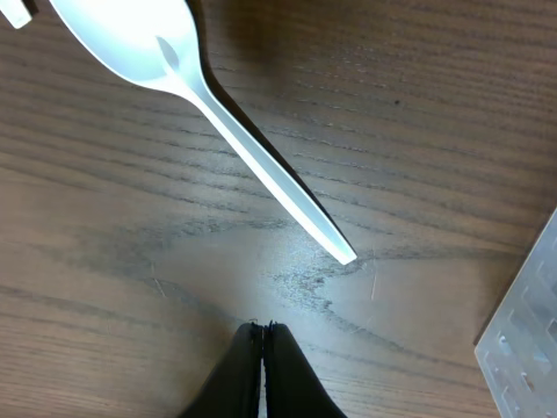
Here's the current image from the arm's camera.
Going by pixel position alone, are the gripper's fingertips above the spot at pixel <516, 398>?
yes

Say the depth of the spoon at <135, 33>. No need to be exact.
about 0.13 meters

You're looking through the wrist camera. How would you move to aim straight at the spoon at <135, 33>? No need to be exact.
left 0.04 meters, then up 0.07 meters

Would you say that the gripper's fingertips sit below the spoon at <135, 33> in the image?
yes

